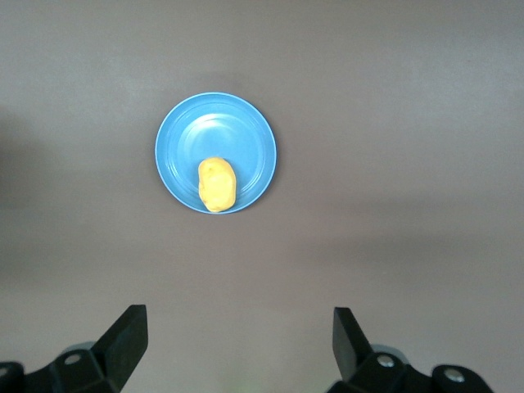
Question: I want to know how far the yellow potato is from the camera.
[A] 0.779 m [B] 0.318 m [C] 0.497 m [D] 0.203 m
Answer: [C] 0.497 m

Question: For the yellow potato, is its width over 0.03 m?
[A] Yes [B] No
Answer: [A] Yes

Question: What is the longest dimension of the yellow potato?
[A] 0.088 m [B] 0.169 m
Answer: [A] 0.088 m

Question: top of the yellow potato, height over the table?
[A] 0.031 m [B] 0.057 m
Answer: [B] 0.057 m

